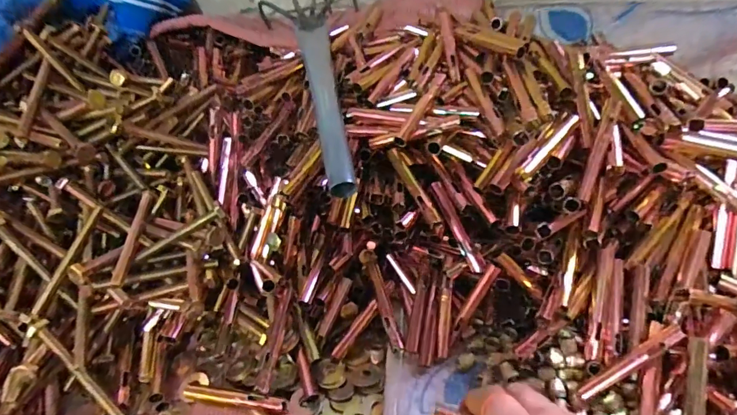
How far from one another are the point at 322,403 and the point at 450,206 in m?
0.189

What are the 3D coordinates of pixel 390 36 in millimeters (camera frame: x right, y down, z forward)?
(24, -186, 457)

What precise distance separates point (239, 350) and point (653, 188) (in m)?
0.380

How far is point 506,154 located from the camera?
13.15 inches

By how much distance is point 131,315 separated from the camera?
1.281 ft

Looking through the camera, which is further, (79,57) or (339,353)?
(79,57)

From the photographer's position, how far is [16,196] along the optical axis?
381 mm

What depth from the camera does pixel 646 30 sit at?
0.507 meters

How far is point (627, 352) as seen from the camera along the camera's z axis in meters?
0.305

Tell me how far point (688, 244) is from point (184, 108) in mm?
471

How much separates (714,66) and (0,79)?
81.3cm

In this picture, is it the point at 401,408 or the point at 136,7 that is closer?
the point at 401,408

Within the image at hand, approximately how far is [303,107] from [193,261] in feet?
0.592

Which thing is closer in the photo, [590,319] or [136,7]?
[590,319]

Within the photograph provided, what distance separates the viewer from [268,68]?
0.443 m

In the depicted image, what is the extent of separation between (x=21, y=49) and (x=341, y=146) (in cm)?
32.8

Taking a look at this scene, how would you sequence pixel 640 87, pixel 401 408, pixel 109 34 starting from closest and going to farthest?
pixel 401 408
pixel 640 87
pixel 109 34

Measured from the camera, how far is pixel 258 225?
40.9cm

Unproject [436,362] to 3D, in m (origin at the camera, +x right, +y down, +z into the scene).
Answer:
(0.056, 0.127, 0.346)

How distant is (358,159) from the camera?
1.298 ft

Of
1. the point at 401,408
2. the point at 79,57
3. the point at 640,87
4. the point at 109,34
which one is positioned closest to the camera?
the point at 401,408

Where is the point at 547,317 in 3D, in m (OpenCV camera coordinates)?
(0.134, 0.082, 0.316)

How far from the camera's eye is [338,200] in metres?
0.379
